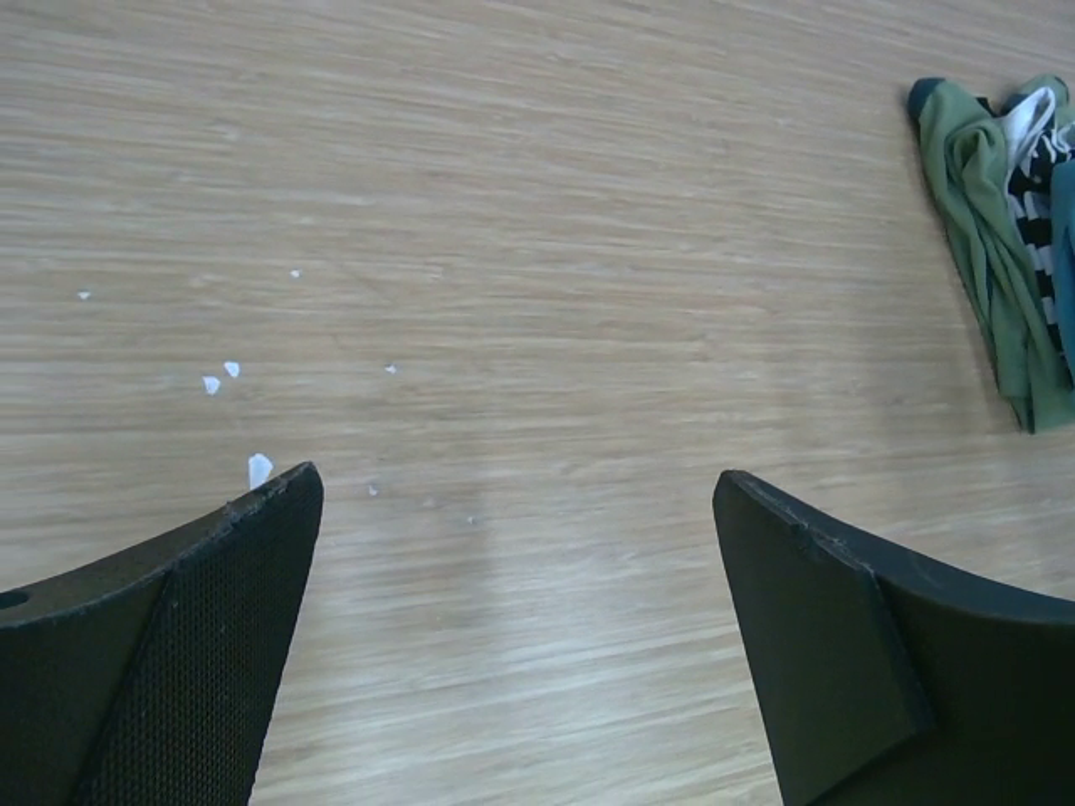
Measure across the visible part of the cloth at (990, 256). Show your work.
Real span: about 25.1 cm
Endpoints: (945, 82), (1036, 429)
Span in pixels = sqrt((1036 - 945)^2 + (429 - 82)^2) = 359 px
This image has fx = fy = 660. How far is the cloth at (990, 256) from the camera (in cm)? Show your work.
Distance from the camera = focal length * real span / span in pixels = 660 * 25.1 / 359 = 46.1 cm
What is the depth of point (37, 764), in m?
0.065
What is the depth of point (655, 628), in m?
0.314
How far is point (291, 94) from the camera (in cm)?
31.4
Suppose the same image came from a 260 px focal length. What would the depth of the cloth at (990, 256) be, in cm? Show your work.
Distance from the camera = focal length * real span / span in pixels = 260 * 25.1 / 359 = 18.2 cm
